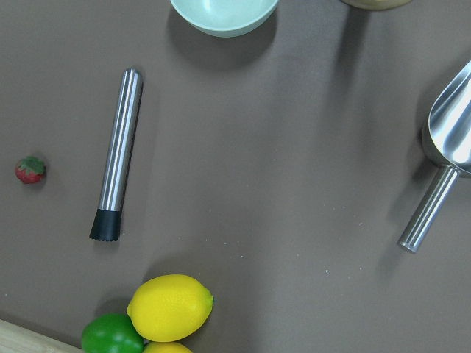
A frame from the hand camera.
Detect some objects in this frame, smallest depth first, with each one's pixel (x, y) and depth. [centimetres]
- yellow lemon: [167, 308], 34.3 cm
- metal ice scoop: [447, 131], 35.4 cm
- green lime: [113, 332], 36.1 cm
- metal muddler: [107, 223], 39.1 cm
- red strawberry: [30, 169], 40.2 cm

